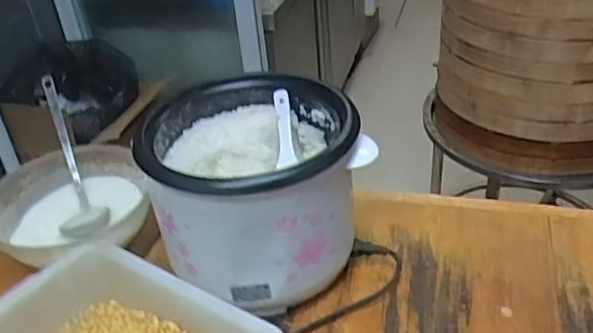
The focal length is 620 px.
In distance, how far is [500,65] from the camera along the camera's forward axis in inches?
55.10

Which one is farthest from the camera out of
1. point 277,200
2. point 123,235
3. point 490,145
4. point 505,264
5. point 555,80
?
point 490,145

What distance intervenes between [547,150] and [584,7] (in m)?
0.38

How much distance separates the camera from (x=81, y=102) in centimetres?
170.9

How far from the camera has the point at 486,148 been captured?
1531 mm

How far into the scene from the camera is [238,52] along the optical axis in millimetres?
1912

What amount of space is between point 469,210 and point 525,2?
0.57 meters

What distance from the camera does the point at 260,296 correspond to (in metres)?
0.80

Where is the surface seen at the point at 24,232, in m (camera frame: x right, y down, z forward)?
(-0.420, 0.102, 0.952)

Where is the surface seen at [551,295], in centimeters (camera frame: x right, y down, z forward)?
(32.5, 16.5, 78.8)

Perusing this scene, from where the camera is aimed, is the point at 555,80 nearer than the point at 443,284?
No

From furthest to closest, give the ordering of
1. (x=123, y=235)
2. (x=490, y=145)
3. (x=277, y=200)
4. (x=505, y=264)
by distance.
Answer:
1. (x=490, y=145)
2. (x=123, y=235)
3. (x=505, y=264)
4. (x=277, y=200)

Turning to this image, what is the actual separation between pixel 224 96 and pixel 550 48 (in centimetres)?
79.1

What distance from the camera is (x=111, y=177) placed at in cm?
104.8

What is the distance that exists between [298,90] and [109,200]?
1.274ft

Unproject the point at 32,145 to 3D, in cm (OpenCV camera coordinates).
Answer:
(-69.3, -5.6, 162.0)

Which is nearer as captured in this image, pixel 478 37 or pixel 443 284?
pixel 443 284

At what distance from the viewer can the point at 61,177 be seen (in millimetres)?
1026

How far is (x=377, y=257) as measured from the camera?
2.929 ft

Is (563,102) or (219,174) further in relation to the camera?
(563,102)

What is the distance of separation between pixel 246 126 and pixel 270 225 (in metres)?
0.19

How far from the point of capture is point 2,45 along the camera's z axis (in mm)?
1628
